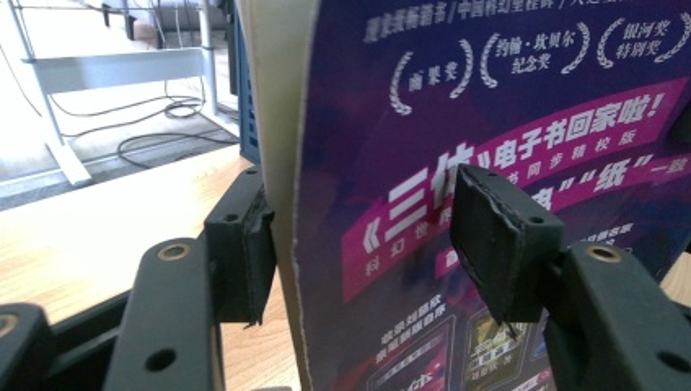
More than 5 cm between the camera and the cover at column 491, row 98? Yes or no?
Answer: Yes
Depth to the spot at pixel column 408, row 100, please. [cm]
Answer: 8.6
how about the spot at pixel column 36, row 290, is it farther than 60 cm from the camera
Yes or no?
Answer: No
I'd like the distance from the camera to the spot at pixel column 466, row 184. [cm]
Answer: 8.9
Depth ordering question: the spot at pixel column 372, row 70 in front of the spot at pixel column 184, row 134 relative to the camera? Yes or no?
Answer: Yes
